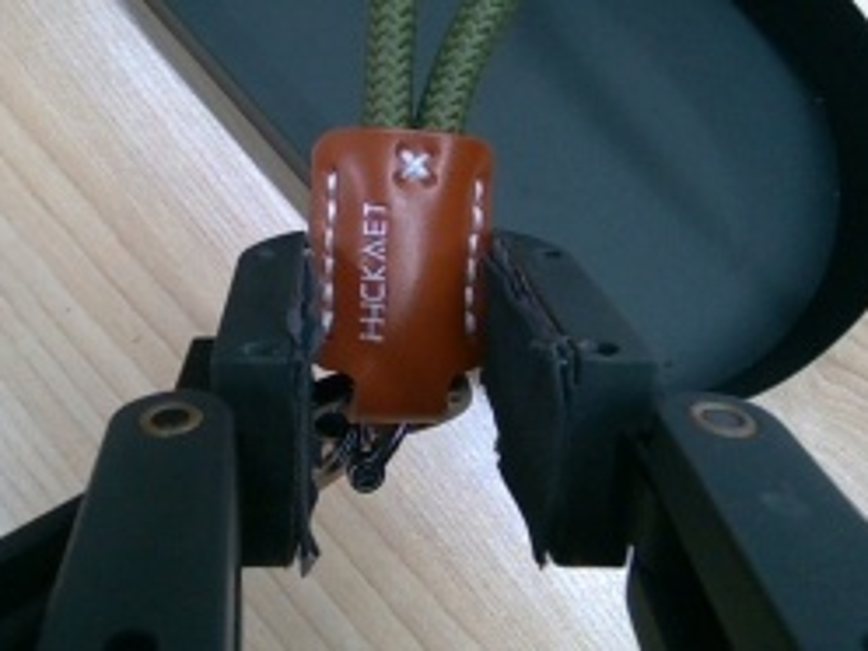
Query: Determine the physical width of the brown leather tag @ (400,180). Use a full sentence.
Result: To fit around the brown leather tag @ (400,180), the fingers should spread 1.9 centimetres.
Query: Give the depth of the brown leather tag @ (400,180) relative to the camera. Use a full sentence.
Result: The range from the camera to the brown leather tag @ (400,180) is 8.4 centimetres.
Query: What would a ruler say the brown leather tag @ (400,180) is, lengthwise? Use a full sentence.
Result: The estimate for the length of the brown leather tag @ (400,180) is 3.3 centimetres.
